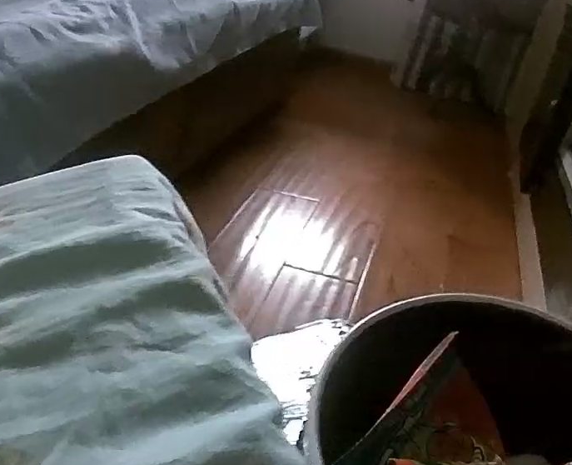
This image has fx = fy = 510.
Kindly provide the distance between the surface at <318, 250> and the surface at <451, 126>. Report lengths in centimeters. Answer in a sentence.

It comes to 94 cm.

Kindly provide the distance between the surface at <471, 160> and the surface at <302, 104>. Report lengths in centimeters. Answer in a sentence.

It comes to 60 cm.

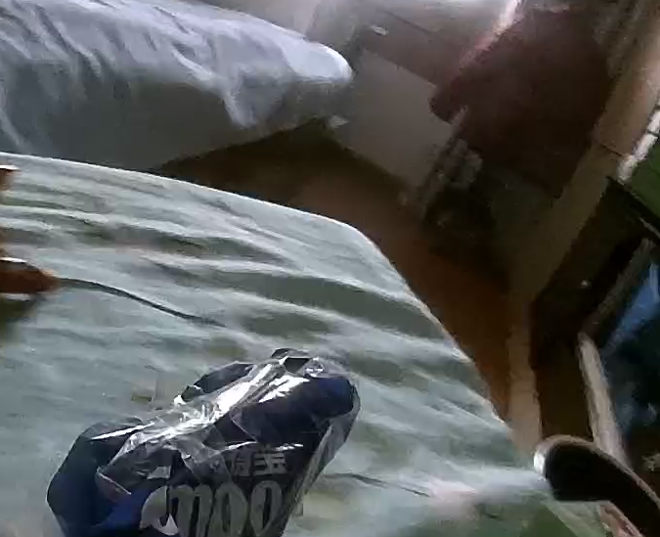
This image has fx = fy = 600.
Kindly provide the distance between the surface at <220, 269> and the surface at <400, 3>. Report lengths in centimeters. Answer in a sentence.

It comes to 227 cm.

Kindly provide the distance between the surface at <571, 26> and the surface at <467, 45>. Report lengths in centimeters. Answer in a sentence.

It comes to 51 cm.

